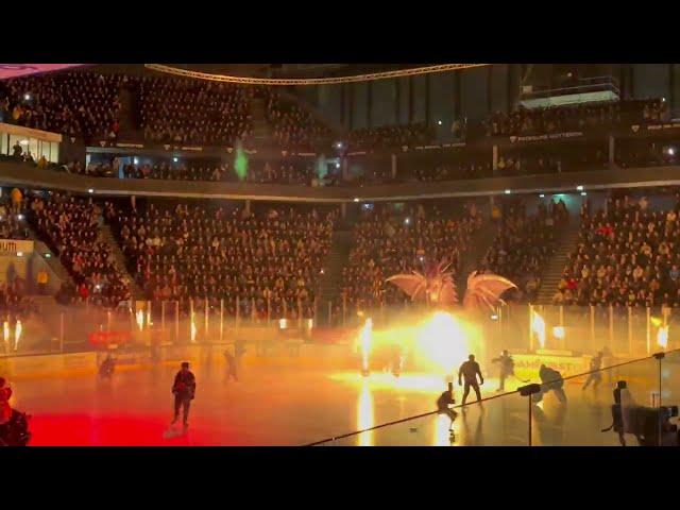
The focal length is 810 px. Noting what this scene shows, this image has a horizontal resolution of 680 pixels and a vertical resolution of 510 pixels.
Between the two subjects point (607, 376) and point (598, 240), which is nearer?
point (607, 376)

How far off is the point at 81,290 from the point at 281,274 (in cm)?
910

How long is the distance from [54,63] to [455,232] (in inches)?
1130

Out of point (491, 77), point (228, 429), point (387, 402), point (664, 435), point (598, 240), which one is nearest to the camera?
point (664, 435)

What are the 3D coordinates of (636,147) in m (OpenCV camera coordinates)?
(13.61, -4.94, 37.12)

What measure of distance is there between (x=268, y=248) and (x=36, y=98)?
1291 cm

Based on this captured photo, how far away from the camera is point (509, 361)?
21828 millimetres

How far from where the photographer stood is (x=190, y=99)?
147 feet

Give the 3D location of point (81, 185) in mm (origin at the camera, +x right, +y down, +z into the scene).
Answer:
(-12060, -3244, 37750)

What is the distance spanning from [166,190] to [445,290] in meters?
17.6

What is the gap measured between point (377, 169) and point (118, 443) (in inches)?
1301

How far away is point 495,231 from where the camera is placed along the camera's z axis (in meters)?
36.3

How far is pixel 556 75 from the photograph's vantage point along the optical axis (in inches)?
1537

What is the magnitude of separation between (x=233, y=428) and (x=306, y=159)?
3113cm

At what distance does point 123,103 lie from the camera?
43031 millimetres

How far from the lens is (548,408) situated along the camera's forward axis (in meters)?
10.3

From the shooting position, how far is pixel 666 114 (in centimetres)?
3712

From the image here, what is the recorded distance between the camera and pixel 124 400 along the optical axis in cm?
1964

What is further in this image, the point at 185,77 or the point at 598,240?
the point at 185,77

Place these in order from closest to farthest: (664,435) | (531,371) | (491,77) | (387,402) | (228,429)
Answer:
(664,435) → (228,429) → (387,402) → (531,371) → (491,77)

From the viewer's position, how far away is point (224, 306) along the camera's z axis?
102 feet

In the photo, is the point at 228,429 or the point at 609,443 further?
the point at 228,429

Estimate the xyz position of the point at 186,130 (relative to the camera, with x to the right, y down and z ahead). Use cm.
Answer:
(-818, -665, 4312)
